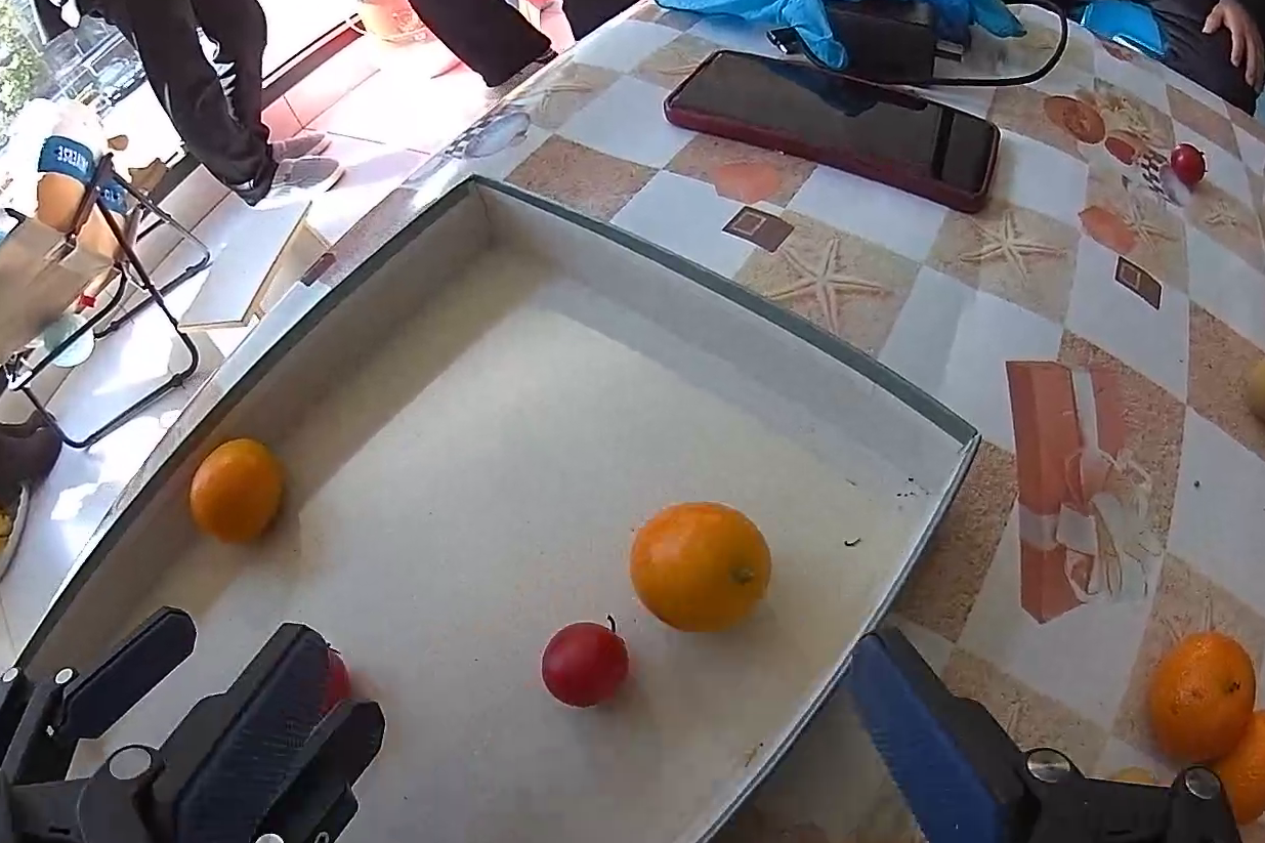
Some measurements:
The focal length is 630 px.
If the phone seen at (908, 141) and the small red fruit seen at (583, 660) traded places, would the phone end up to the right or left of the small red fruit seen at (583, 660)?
Left.
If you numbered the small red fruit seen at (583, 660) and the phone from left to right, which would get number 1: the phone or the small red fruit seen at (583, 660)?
The small red fruit.
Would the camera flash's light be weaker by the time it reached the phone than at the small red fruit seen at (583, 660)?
Yes.
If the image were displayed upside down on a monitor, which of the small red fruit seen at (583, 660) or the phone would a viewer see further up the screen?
The small red fruit.
